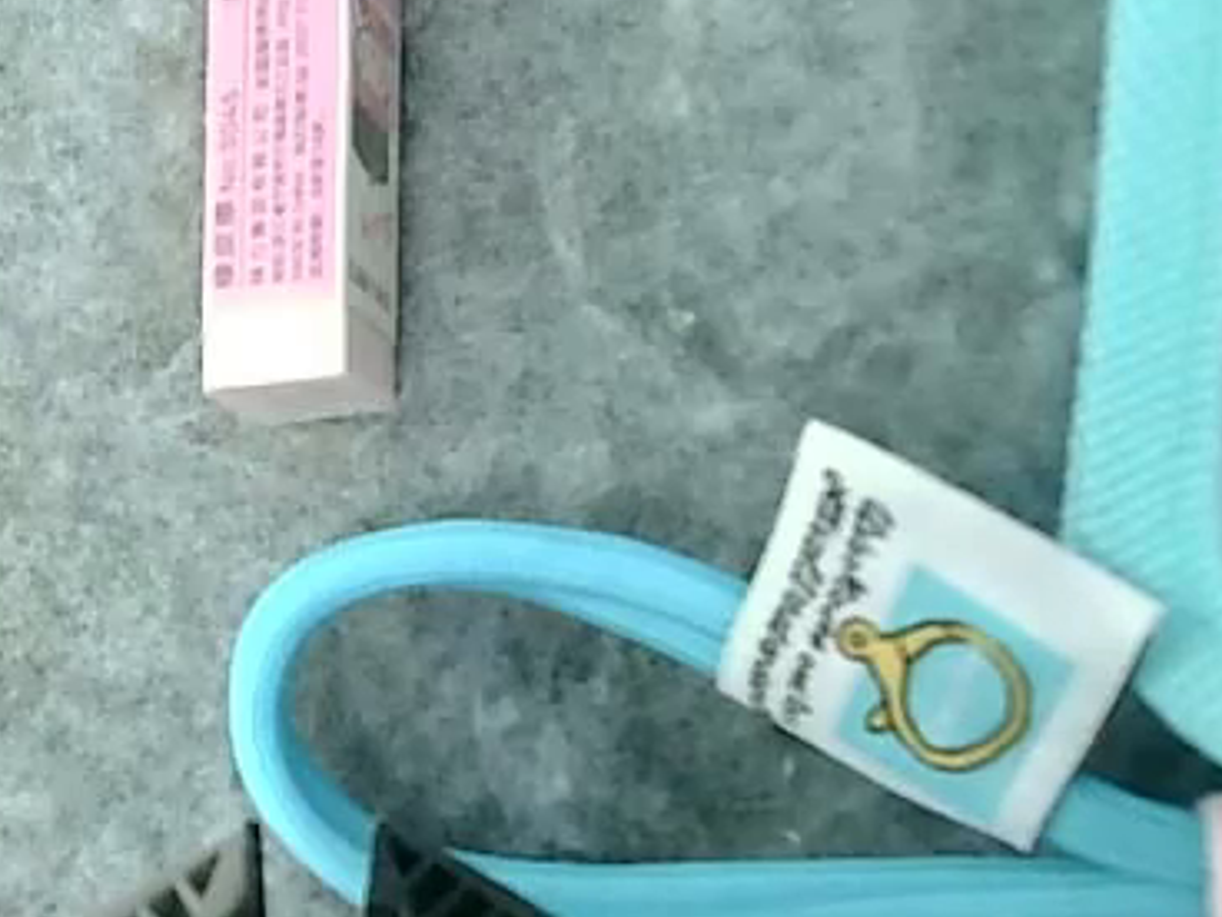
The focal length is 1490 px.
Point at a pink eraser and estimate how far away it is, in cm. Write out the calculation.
Location: (307, 121)
Endpoints: (204, 132), (400, 132)
Apparent size = 400 − 204 = 196 px
True size ≈ 1.9 cm
Depth = focal length × true size / apparent size = 1490 × 1.9 / 196 = 14.4 cm
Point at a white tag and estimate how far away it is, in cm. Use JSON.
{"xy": [931, 642], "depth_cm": 11.7}
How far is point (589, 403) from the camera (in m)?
0.142
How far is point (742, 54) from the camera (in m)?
0.141
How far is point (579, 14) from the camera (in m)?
0.147
